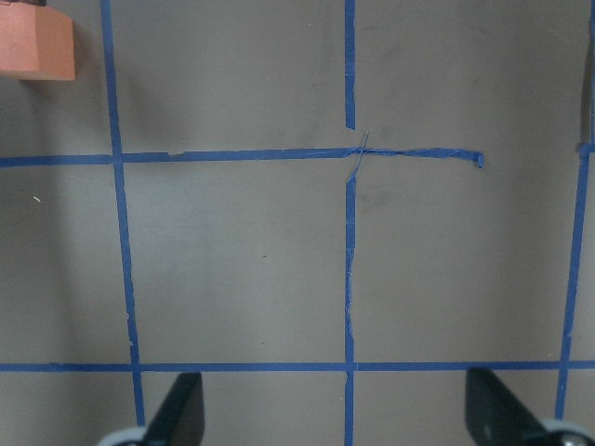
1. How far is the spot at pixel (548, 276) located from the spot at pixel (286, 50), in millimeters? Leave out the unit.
366
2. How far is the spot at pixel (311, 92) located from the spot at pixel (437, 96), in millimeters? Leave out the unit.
127
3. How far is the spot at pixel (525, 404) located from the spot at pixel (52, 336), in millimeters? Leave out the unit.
553
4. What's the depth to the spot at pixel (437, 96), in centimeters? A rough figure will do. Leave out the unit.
44
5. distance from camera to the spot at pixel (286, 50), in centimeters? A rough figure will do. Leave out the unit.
43
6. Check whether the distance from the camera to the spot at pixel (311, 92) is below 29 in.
Yes.
